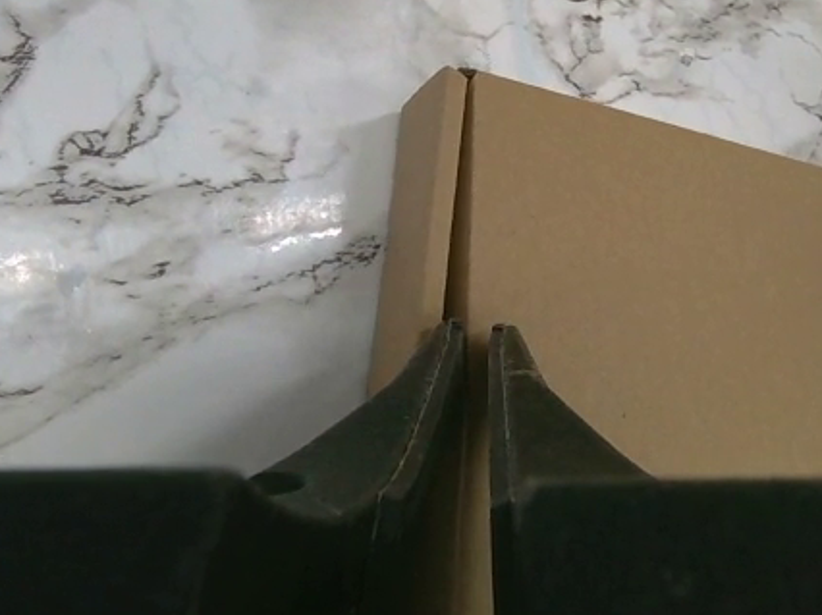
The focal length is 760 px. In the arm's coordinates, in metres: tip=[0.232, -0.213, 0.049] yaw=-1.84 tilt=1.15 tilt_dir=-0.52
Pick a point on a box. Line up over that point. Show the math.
Box: at (749, 313)
Going straight down, the gripper lands at: (474, 345)
Error right in the picture ≈ 0.077 m
Error up in the picture ≈ 0.011 m
Picture right, in the arm's axes = (cos(yaw), sin(yaw)) = (cos(-1.84), sin(-1.84)) = (-0.266, -0.964)
Picture up, in the arm's axes = (-sin(yaw), cos(yaw)) = (0.964, -0.266)
Move = error right * picture right + error up * picture up = 0.077 * (-0.266, -0.964) + 0.011 * (0.964, -0.266) = (-0.010, -0.077) m
Target = tip + move = (0.232, -0.213) + (-0.010, -0.077) = (0.222, -0.290) m
Length of the move = sqrt((-0.010)^2 + (-0.077)^2) = 0.078 m
Lined up to begin with (within 0.02 m)? 0.078 >= 0.02, so no
